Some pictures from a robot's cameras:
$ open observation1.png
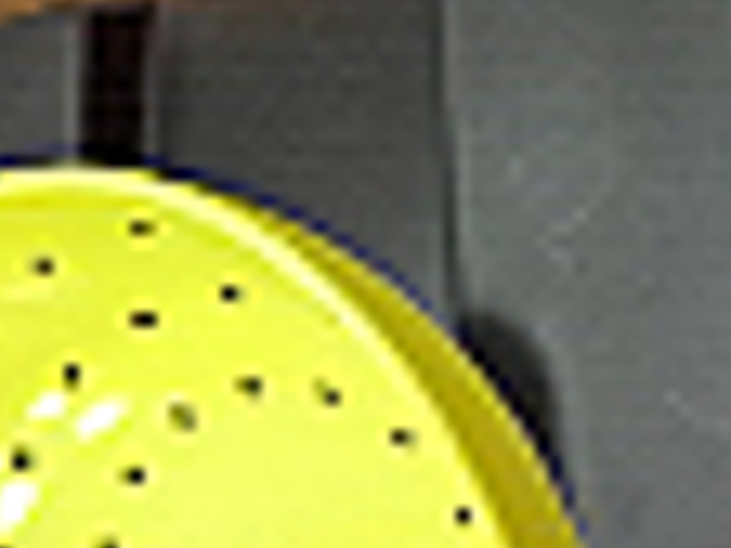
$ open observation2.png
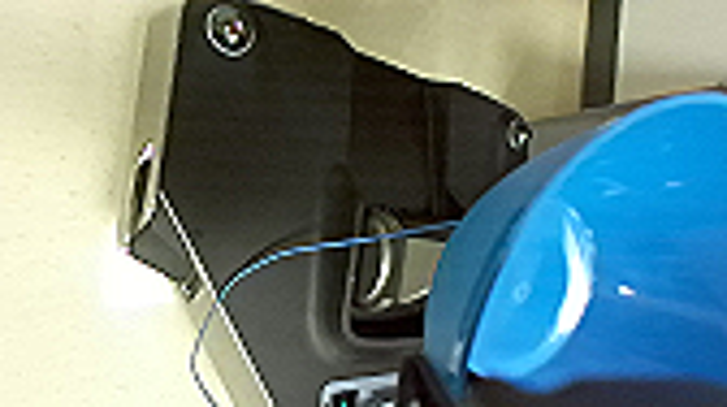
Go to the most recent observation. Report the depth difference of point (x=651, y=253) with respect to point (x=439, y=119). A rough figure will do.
I'd say -49 centimetres.

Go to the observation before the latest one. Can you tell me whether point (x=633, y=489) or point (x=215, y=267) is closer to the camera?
Point (x=215, y=267), I think.

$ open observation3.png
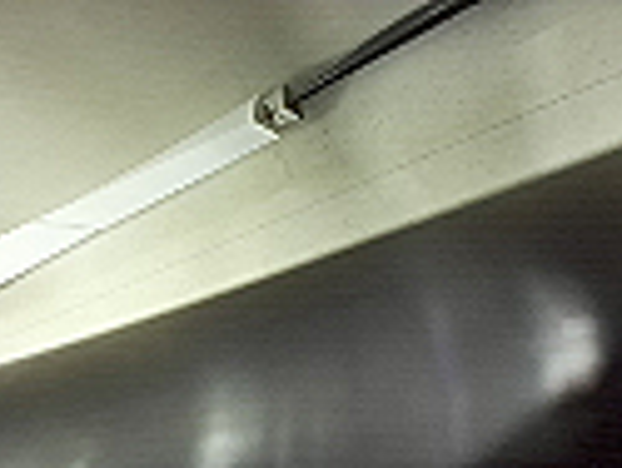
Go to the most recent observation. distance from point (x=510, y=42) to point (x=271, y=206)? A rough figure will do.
Close to 49 centimetres.

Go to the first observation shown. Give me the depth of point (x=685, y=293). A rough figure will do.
43 centimetres or so.

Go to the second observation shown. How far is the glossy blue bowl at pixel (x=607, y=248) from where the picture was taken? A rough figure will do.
Roughly 18 centimetres from the viewpoint.

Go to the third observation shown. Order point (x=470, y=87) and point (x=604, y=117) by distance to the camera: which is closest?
point (x=604, y=117)

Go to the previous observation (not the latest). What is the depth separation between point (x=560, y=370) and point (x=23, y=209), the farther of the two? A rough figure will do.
About 42 centimetres.

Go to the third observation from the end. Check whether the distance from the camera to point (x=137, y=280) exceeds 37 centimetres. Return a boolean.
False

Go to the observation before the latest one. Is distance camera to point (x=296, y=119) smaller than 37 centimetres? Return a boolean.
False

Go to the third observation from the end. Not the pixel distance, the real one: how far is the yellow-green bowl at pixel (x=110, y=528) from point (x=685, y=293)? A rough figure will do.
About 29 centimetres apart.

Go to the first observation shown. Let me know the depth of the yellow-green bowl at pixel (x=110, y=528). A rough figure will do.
Close to 18 centimetres.

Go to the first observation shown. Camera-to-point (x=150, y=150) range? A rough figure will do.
Roughly 61 centimetres.

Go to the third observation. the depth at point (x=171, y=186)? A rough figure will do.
Estimated at 94 centimetres.

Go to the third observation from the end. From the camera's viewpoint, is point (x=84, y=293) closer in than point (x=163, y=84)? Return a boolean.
True

